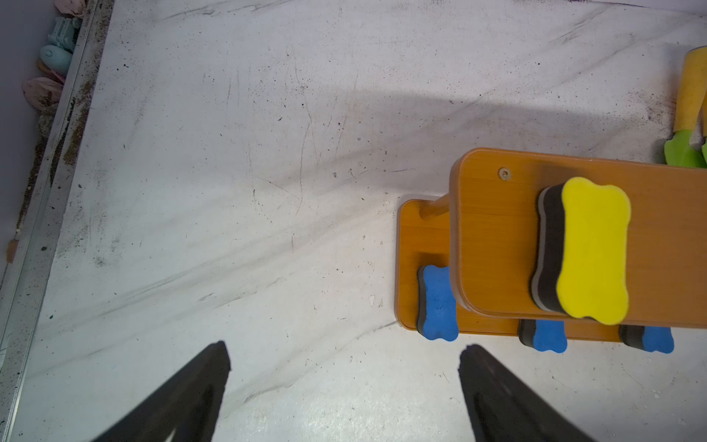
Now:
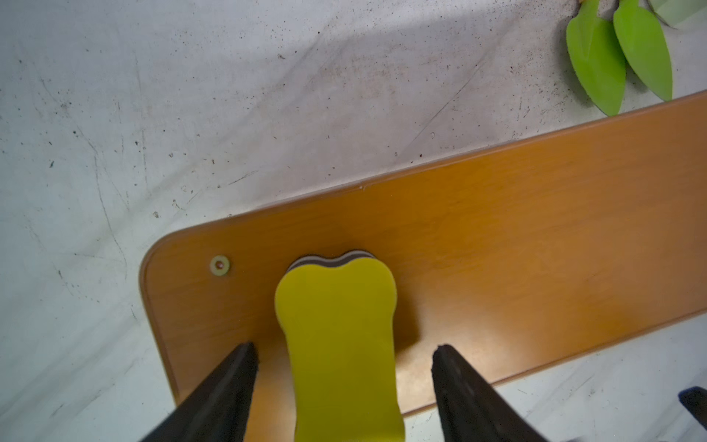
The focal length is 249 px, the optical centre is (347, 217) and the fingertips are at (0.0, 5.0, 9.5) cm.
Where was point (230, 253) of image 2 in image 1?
[511, 169]
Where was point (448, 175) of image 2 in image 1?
[642, 172]
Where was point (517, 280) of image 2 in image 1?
[683, 254]
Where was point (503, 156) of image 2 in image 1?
[678, 173]
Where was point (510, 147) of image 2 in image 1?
[681, 169]
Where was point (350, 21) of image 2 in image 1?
[502, 95]
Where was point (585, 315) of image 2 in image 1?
out of view
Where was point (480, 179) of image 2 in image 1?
[663, 181]
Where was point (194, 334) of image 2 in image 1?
[480, 209]
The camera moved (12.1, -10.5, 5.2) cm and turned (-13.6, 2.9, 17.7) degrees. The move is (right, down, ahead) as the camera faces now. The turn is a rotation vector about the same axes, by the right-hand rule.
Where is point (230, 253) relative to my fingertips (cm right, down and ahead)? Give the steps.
Match in image 1: (511, 169)
Lens distortion: small
With the camera's turn undone = (511, 169) rotated by (13.6, -2.9, -17.7) degrees = (476, 56)
Shift in x = 476 - 230 = 246 px
Pixels from centre = 476 - 347 = 129 px
Depth = (focal length * move right - pixels from centre * move ahead) / shift = (249 * 12.1 - 129 * 5.2) / 246 = (3012.9 - 670.8) / 246 = 2342.1 / 246 = 9.5 cm
Right of the camera = (x - centre x) * depth / focal length = (230 - 347) * 9.5 / 249 = -4.5 cm
Down from the camera = (y - centre y) * depth / focal length = (253 - 217) * 9.5 / 249 = 1.4 cm
Offset = (right, down, depth) - fingertips = (-4.5, 1.4, 9.5) - (0.0, 5.0, 9.5) = (-4.5, -3.6, 0.0) cm
Between the fingers? no
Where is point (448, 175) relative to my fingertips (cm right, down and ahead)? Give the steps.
Match in image 1: (642, 172)
Lens distortion: small
With the camera's turn undone = (642, 172) rotated by (13.6, -2.9, -17.7) degrees = (608, 18)
Shift in x = 608 - 448 = 160 px
Pixels from centre = 608 - 347 = 261 px
Depth = (focal length * move right - pixels from centre * move ahead) / shift = (249 * 12.1 - 261 * 5.2) / 160 = (3012.9 - 1357.2) / 160 = 1655.7 / 160 = 10.3 cm
Right of the camera = (x - centre x) * depth / focal length = (448 - 347) * 10.3 / 249 = 4.2 cm
Down from the camera = (y - centre y) * depth / focal length = (175 - 217) * 10.3 / 249 = -1.7 cm
Offset = (right, down, depth) - fingertips = (4.2, -1.7, 10.3) - (0.0, 5.0, 9.5) = (4.2, -6.7, 0.8) cm
Between the fingers? no
